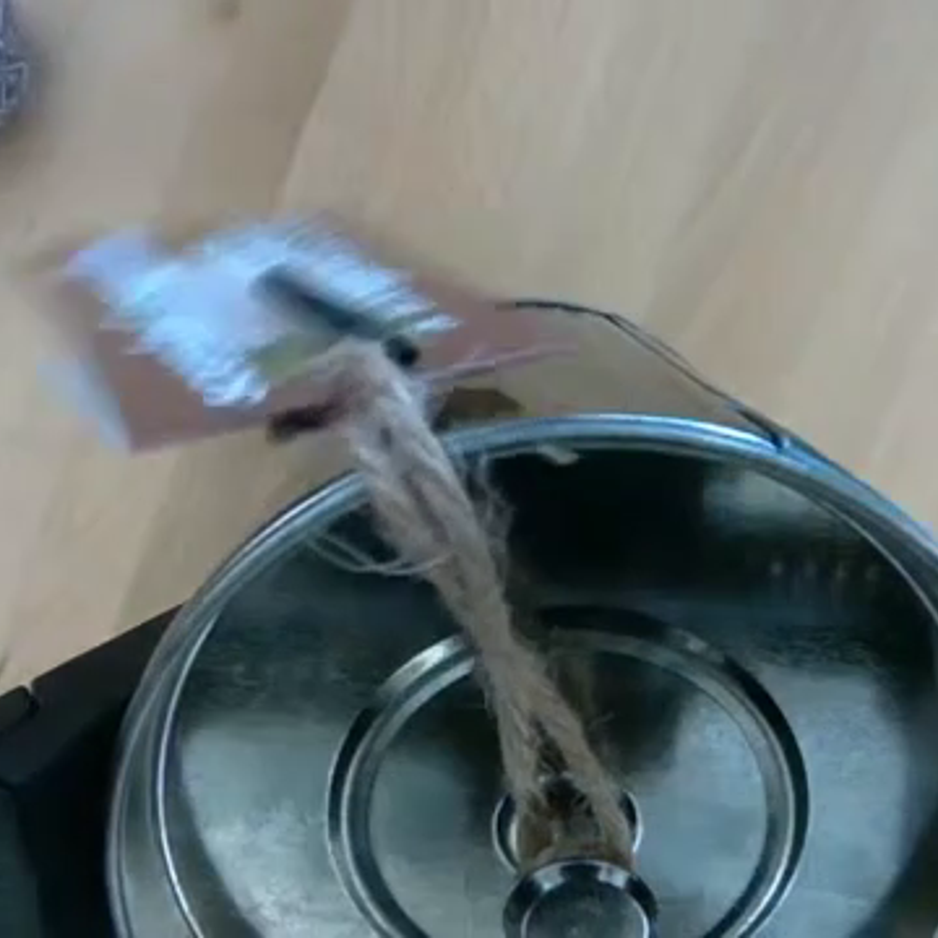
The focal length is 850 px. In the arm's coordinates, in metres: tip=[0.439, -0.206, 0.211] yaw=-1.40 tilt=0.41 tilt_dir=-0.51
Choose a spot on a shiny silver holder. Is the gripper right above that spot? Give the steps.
Shiny silver holder: pixel (584, 691)
Going straight down, the gripper lands at: (539, 624)
Error right in the picture ≈ -0.006 m, ignoring height (the point only appears right of the landing spot because of the viewpoint)
Error up in the picture ≈ 0.000 m
Picture right, in the arm's axes = (cos(yaw), sin(yaw)) = (cos(-1.40), sin(-1.40)) = (0.170, -0.985)
Picture up, in the arm's axes = (-sin(yaw), cos(yaw)) = (0.985, 0.170)
Move = error right × picture right + error up × picture up = -0.006 × (0.170, -0.985) + 0.000 × (0.985, 0.170) = (-0.001, 0.006) m
Target = tip + move = (0.439, -0.206) + (-0.001, 0.006) = (0.438, -0.200) m
Distance to move = √((-0.001)² + 0.006²) = 0.006 m
Lined up (within 0.02 m)? 0.006 < 0.02, so yes
